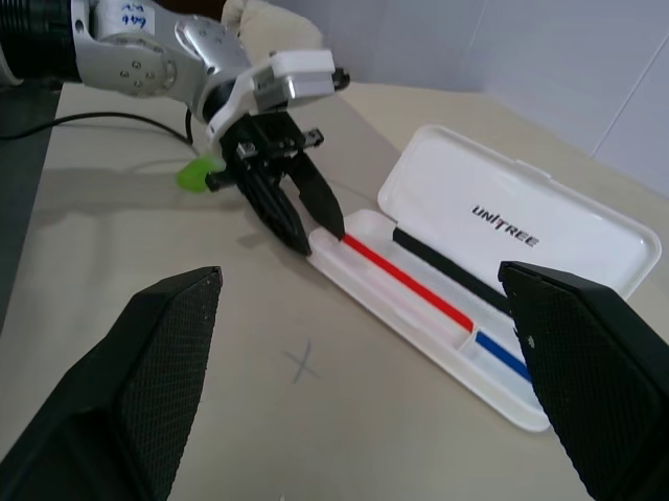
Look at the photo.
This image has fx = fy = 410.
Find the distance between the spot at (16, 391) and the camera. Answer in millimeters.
197 millimeters
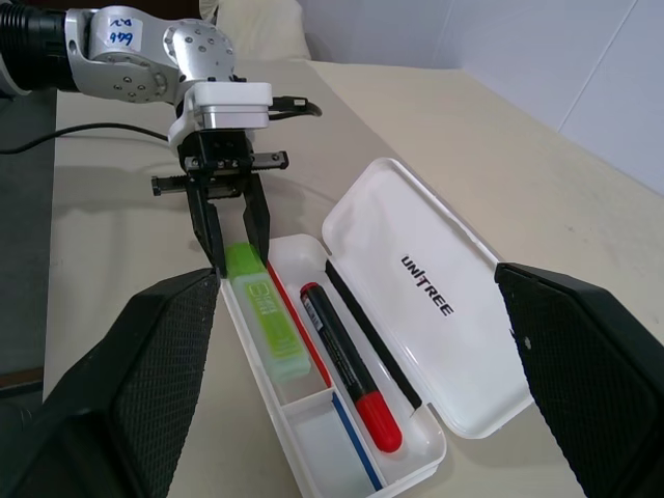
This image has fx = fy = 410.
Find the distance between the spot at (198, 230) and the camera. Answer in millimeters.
293 millimeters
